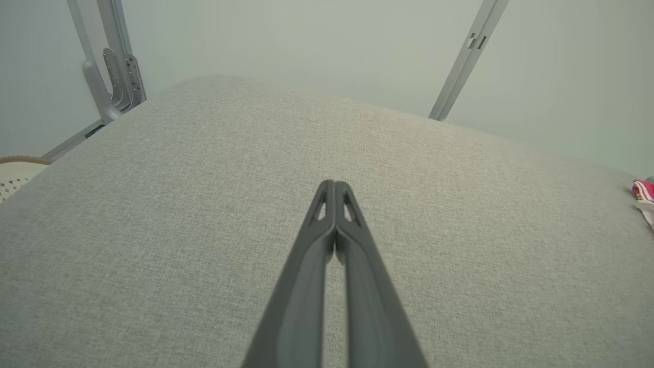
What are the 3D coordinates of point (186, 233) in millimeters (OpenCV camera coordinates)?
(-115, 49, 204)

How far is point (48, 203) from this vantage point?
0.20 m

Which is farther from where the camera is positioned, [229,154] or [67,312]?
[229,154]

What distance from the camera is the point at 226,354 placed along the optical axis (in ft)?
0.51

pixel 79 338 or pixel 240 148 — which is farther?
pixel 240 148

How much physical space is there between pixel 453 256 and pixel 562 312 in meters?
0.10

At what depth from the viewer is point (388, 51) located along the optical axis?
2.232ft

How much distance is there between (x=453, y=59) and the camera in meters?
0.68

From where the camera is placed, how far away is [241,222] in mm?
219

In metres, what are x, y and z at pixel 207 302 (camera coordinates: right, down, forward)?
(-0.084, 0.091, 0.173)

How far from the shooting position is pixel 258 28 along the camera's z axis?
670 mm

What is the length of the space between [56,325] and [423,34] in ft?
2.66

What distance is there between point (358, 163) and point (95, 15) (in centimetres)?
82.3

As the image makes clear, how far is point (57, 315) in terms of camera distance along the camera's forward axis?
14.9 cm

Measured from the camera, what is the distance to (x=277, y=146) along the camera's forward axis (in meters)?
0.30

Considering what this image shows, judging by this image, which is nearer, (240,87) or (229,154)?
(229,154)

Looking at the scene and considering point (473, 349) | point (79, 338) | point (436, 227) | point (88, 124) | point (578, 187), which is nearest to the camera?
point (79, 338)

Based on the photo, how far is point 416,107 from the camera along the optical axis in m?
0.77

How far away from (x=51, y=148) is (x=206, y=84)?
1.604 ft

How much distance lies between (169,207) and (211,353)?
12.6 cm

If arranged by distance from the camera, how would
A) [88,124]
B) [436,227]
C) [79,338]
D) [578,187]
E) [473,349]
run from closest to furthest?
[79,338]
[473,349]
[436,227]
[578,187]
[88,124]

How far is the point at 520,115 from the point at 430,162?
66.0cm

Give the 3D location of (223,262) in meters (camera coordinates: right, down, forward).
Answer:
(-0.080, 0.069, 0.192)
